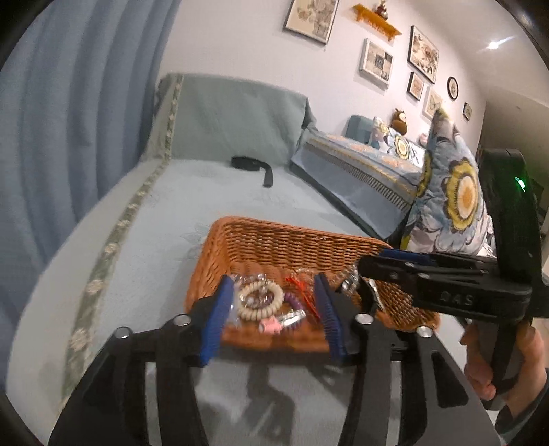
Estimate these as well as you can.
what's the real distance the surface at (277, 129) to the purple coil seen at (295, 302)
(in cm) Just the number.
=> 97.7
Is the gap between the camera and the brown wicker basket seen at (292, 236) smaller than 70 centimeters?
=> Yes
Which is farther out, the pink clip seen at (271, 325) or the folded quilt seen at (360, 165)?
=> folded quilt
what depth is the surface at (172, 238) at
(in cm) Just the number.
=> 33.0
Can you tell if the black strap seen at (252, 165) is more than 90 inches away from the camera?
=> No
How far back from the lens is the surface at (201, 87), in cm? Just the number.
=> 82.3
